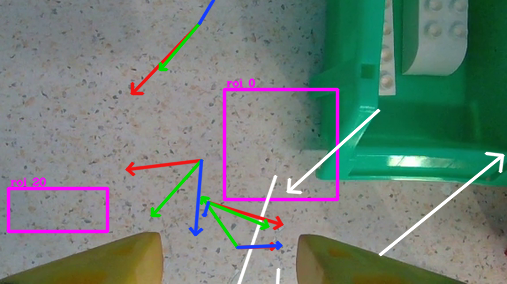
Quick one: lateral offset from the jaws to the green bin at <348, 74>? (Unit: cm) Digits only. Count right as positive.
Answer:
5.6
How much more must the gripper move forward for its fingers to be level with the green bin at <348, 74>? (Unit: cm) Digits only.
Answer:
8.9
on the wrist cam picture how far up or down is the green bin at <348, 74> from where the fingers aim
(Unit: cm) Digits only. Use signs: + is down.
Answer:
-2.1
